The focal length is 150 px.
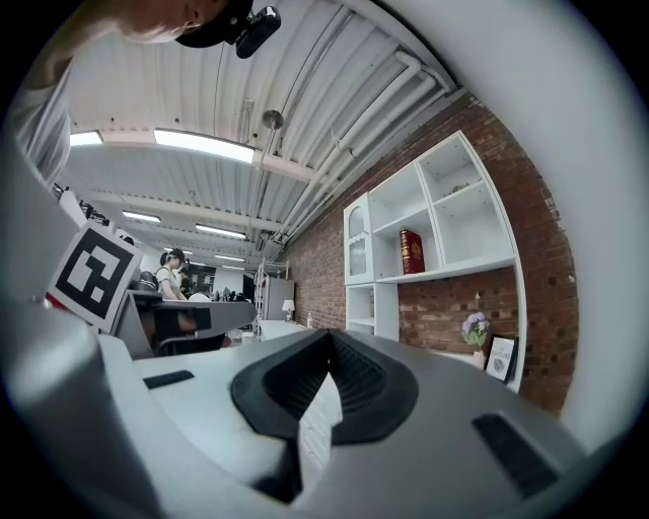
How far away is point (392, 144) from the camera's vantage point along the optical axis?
1.27 metres

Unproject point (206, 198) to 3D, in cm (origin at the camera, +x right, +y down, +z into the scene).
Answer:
(-250.9, -117.6, 257.1)

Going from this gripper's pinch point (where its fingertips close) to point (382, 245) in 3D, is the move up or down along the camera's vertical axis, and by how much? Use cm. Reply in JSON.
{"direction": "up", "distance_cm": 11.6}

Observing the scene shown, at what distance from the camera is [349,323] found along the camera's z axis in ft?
3.42

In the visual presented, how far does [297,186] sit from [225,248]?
3474 millimetres

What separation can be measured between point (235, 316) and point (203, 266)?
18.023ft

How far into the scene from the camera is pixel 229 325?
0.13 meters

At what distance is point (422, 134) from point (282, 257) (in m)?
4.27

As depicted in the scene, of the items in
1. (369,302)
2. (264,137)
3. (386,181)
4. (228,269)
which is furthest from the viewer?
(228,269)

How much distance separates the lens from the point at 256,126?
135.5 cm

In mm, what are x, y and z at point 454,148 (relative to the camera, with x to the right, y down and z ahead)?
(669, -563, 569)

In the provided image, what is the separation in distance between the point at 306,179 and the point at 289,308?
1.96m

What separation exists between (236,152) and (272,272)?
2.80 meters

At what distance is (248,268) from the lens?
465.5 centimetres

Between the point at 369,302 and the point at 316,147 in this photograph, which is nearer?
the point at 369,302

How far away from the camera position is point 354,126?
108.8 cm

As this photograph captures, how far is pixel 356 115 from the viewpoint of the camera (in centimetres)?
124.8

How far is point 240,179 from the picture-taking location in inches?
86.96

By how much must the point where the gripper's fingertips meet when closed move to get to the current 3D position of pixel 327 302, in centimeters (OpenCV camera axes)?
(-0.5, 56.7, 183.6)

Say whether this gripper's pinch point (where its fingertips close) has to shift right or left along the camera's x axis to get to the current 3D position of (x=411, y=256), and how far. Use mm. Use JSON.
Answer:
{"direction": "right", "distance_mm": 477}

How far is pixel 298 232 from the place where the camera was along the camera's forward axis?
3449 millimetres

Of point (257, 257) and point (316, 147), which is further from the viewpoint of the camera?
point (257, 257)

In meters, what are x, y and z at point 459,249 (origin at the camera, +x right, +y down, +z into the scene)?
(0.718, -0.028, 0.684)

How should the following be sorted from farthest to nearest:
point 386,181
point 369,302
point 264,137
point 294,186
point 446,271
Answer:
1. point 294,186
2. point 264,137
3. point 369,302
4. point 386,181
5. point 446,271

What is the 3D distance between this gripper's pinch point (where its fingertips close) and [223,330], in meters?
0.09

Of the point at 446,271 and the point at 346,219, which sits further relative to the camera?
the point at 346,219

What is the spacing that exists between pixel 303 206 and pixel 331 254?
1044mm
